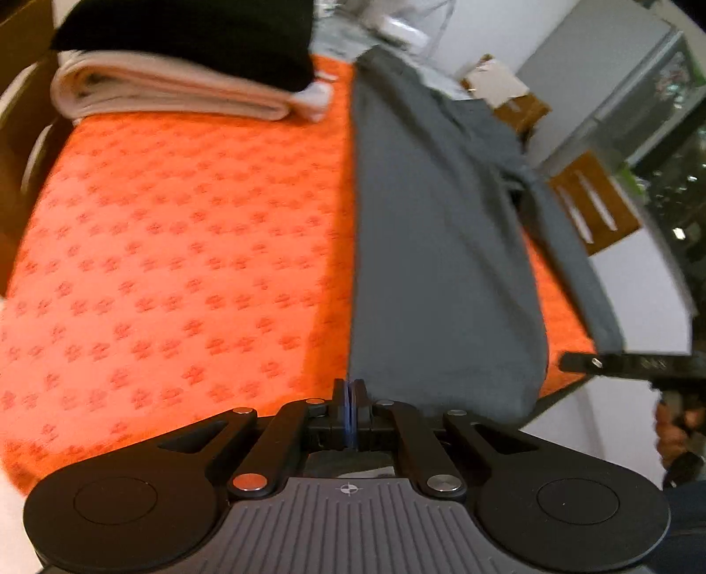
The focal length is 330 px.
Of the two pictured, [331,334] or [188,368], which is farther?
[331,334]

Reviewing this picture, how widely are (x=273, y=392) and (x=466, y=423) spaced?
11.5cm

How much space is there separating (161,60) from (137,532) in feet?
0.99

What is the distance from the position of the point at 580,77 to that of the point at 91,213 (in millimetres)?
1701

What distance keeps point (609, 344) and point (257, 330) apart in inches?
20.23

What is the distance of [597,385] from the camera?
4.928 ft

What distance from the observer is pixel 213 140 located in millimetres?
246

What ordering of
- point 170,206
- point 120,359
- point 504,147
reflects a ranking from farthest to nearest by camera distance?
point 504,147
point 170,206
point 120,359

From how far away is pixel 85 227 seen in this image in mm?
163

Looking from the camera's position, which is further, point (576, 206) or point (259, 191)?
point (576, 206)

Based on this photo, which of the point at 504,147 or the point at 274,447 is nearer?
the point at 274,447

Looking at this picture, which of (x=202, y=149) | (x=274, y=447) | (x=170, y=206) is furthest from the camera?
(x=202, y=149)

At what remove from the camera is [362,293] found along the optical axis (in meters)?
0.22

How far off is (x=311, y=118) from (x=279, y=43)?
0.10 m

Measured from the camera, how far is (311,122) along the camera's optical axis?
12.41 inches

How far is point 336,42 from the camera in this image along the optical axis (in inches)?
21.55

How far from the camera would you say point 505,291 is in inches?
11.50

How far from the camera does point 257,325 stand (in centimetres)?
18.9

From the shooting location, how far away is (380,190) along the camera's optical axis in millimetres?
286

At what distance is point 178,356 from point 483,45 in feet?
5.44

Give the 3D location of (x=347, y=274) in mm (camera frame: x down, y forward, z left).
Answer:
(-21, 232, 1)

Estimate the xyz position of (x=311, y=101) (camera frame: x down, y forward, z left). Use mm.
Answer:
(-195, 273, 36)

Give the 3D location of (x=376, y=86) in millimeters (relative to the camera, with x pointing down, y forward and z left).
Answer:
(-310, 395, -40)
